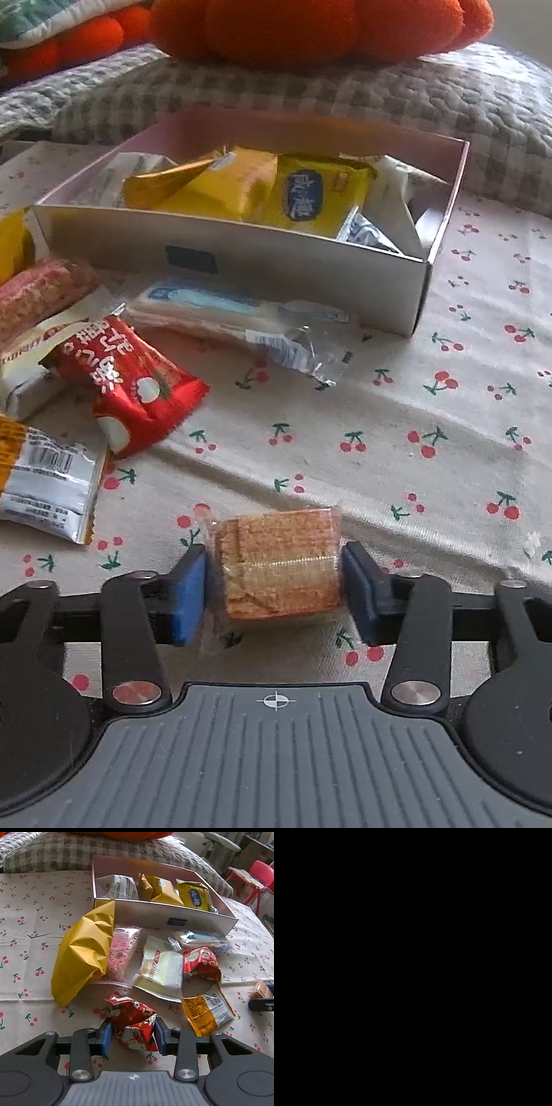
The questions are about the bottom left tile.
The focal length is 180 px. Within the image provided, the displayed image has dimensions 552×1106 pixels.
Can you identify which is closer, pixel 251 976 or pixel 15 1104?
pixel 15 1104

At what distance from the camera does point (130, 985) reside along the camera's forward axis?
194 millimetres

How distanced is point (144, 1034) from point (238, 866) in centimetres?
249.3

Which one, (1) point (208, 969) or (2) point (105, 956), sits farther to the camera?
(1) point (208, 969)

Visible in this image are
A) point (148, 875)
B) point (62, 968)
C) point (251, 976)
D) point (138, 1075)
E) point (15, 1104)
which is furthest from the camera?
point (148, 875)

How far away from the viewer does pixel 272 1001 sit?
18.1 centimetres

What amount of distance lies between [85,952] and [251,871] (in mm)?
1912

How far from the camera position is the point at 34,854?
0.948 feet

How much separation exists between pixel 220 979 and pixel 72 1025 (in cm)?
18.1

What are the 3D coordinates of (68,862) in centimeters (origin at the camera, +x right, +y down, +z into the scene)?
(-15.3, -24.3, 33.2)

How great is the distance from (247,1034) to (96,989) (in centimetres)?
20.0

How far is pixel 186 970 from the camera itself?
0.665ft

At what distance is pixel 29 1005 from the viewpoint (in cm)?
15.8

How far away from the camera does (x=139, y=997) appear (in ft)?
0.637

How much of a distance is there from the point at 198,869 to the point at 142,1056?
0.481m

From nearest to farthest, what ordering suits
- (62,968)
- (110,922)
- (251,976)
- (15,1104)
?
1. (15,1104)
2. (62,968)
3. (110,922)
4. (251,976)

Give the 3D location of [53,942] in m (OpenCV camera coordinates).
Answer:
(-0.109, -0.036, 0.215)

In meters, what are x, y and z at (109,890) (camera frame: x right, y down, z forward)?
(-0.039, -0.114, 0.239)

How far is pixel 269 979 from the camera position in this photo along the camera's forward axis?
0.282m

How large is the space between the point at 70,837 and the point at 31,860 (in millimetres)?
108

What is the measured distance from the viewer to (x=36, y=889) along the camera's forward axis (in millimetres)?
283

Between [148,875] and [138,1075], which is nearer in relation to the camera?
[138,1075]

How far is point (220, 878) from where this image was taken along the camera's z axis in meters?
0.452
